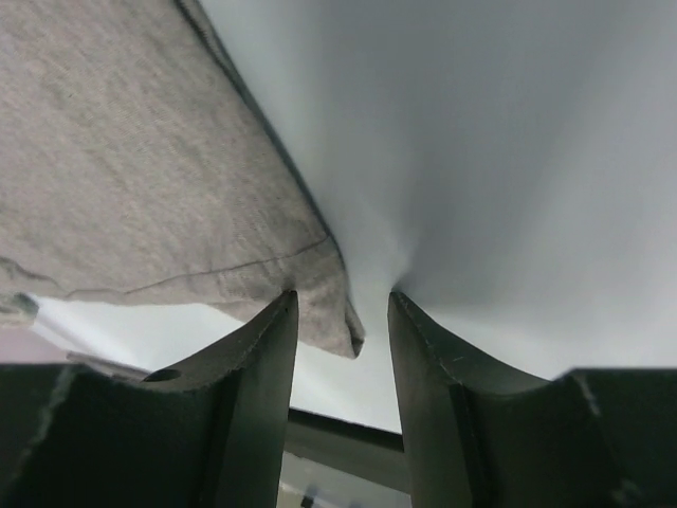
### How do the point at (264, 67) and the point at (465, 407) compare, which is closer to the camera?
The point at (465, 407)

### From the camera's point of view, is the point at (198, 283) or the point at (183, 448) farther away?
The point at (198, 283)

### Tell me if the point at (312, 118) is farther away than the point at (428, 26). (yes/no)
Yes

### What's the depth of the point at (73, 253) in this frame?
Around 10.0 in

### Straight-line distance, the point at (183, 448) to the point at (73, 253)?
Around 9.4 in

